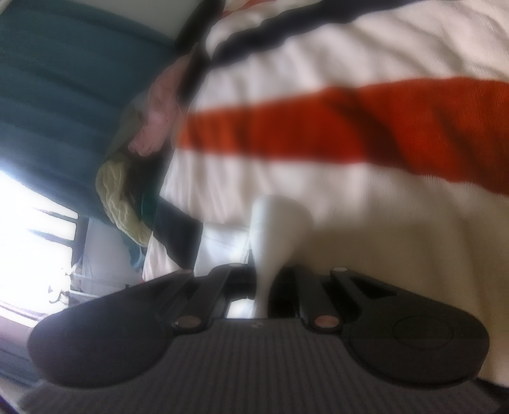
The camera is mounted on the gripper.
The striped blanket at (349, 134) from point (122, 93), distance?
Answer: 64.9 inches
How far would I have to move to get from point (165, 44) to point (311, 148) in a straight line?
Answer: 70.8 inches
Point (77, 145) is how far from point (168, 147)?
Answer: 29.1 inches
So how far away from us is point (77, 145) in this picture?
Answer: 46.0 inches
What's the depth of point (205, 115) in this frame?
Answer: 17.0 inches
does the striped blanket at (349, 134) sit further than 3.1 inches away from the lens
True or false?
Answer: True
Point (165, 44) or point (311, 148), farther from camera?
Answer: Point (165, 44)
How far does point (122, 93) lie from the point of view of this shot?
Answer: 51.3 inches
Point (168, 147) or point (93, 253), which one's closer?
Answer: Point (168, 147)
